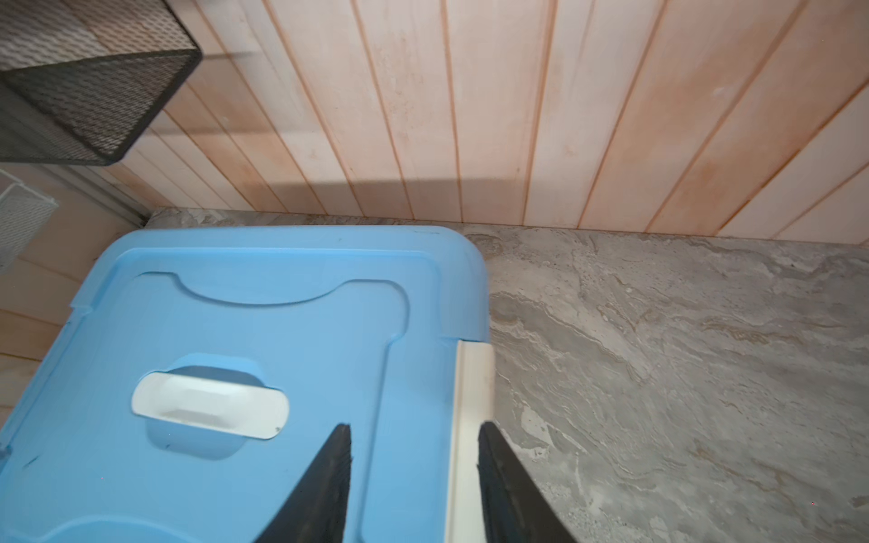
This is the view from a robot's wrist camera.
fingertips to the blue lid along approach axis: 95 mm
